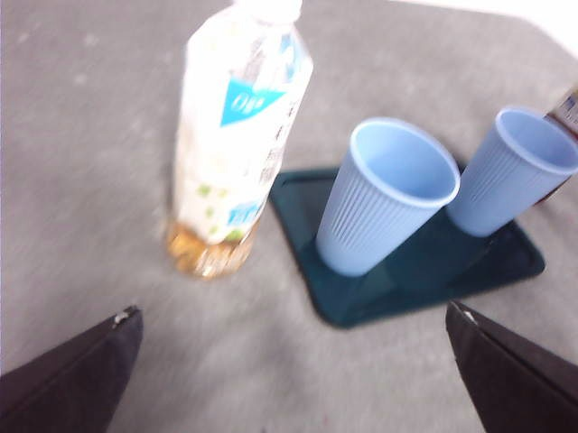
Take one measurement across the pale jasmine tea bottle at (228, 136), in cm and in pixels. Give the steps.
Actual size: about 6.0 cm
Endpoints: (177, 130), (285, 143)
Apparent size = sqrt((285 - 177)^2 + (143 - 130)^2) = 109 px
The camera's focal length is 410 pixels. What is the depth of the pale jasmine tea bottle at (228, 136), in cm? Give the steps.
Depth = focal length * actual size / apparent size = 410 * 6.0 / 109 = 22.6 cm
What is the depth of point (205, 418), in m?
0.25
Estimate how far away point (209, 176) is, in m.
0.23
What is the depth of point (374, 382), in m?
0.30
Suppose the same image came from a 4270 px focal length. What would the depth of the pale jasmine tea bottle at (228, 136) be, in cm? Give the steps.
Depth = focal length * actual size / apparent size = 4270 * 6.0 / 109 = 235.0 cm
